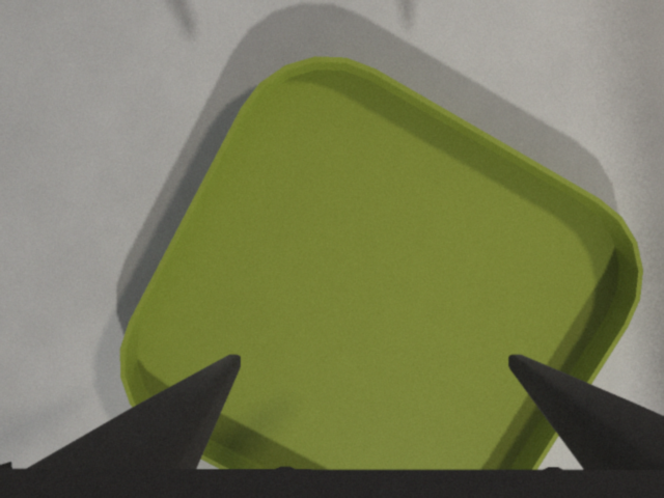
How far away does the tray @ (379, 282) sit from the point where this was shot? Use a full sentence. The z-distance from the camera to the tray @ (379, 282) is 0.234 meters.
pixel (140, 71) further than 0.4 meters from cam No
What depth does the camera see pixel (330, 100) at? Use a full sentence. In this image, the depth of pixel (330, 100) is roughly 0.224 meters.
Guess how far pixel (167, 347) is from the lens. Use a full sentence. The camera is separated from pixel (167, 347) by 0.237 meters.
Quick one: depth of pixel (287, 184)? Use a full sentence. The z-distance from the camera to pixel (287, 184) is 0.229 meters.
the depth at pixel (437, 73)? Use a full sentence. Measured from the camera, pixel (437, 73) is 0.226 meters away.
